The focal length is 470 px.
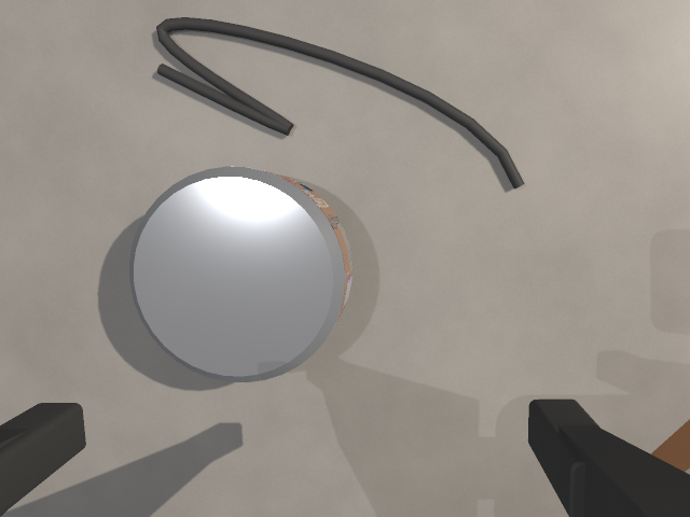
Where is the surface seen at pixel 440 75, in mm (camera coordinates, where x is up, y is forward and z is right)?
(78, 199, 41)

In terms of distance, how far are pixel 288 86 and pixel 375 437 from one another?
6.45 inches

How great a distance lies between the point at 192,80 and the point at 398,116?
3.52 inches

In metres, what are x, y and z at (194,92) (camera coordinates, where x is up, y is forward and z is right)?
(0.072, 0.211, -0.064)

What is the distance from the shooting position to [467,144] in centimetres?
20.1

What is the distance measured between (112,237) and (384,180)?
0.415ft

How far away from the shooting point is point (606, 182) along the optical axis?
195 millimetres

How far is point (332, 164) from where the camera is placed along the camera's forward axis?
8.25 inches

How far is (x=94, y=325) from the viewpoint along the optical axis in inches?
9.16

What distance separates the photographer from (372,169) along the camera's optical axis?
20.8 centimetres

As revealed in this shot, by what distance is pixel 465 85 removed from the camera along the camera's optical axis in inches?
7.81

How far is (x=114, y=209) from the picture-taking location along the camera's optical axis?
225 millimetres

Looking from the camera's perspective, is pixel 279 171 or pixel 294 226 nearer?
pixel 294 226

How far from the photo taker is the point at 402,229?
0.209 meters

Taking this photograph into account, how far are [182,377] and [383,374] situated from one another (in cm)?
9.4
